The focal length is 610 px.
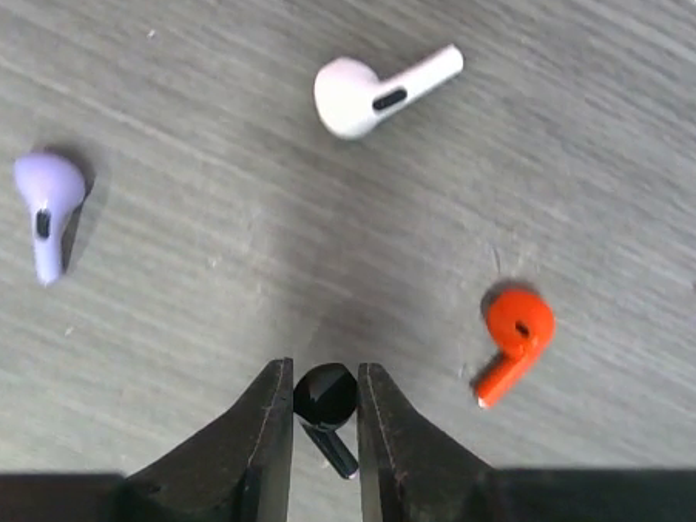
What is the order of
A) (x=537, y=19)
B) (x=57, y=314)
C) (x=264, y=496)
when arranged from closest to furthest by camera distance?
(x=264, y=496) < (x=537, y=19) < (x=57, y=314)

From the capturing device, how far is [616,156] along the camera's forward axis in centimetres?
14.3

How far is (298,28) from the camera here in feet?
0.451

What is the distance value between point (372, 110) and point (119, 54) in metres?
0.060

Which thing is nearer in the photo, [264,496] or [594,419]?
[264,496]

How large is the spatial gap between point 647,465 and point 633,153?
8.7 cm

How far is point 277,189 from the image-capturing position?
148mm

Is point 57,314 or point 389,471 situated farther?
point 57,314

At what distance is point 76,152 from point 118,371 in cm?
5.9

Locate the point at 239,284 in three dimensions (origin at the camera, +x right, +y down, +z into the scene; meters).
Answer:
(-0.028, 0.006, 0.155)

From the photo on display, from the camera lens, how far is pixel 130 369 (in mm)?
163

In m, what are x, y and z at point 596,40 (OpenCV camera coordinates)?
(0.054, -0.048, 0.136)

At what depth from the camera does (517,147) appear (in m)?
0.143

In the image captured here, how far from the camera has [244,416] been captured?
10.4 centimetres

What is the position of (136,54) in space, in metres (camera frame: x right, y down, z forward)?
(-0.048, -0.047, 0.140)

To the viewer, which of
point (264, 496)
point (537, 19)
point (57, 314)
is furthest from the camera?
point (57, 314)

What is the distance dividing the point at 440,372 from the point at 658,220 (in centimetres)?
6.5

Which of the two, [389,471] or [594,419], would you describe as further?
[594,419]

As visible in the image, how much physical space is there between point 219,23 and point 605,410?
0.451 feet

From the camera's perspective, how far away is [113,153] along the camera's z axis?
0.146 m

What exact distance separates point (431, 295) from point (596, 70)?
0.208 ft

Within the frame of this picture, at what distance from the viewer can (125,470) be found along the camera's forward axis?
0.568 feet

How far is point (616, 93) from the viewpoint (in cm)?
13.9
